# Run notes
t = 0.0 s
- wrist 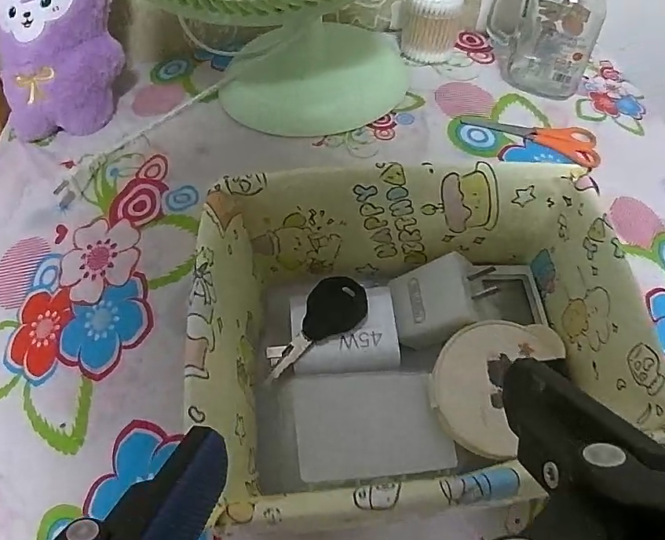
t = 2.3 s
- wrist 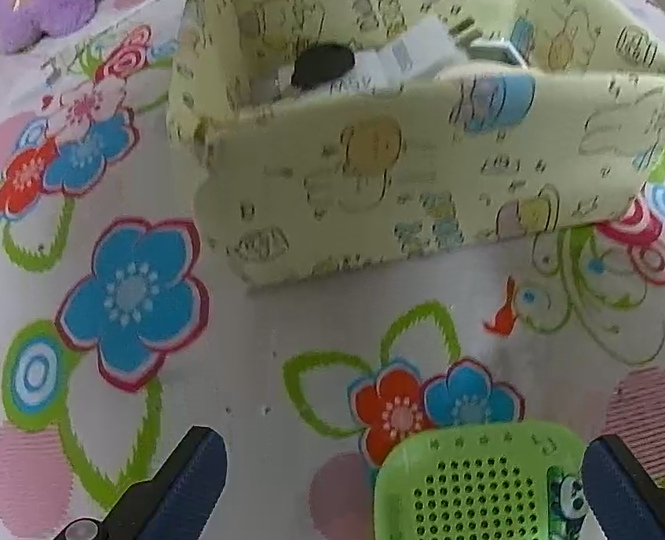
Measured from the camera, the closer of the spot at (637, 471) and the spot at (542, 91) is the spot at (637, 471).
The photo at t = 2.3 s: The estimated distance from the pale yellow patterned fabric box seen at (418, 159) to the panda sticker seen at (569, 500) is 0.14 m.
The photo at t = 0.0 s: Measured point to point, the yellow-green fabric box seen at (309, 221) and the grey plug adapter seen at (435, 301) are 0.08 m apart.
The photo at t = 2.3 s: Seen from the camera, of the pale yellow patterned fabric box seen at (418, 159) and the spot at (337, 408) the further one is the spot at (337, 408).
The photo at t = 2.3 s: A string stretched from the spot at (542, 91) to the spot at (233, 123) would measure 0.10 m.
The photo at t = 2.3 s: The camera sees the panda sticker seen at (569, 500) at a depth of 0.15 m.
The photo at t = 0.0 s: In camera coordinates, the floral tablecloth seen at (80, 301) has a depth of 0.31 m.
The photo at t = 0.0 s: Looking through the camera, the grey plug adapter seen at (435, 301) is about 0.25 m away.
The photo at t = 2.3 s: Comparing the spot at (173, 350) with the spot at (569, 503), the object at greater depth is the spot at (173, 350).
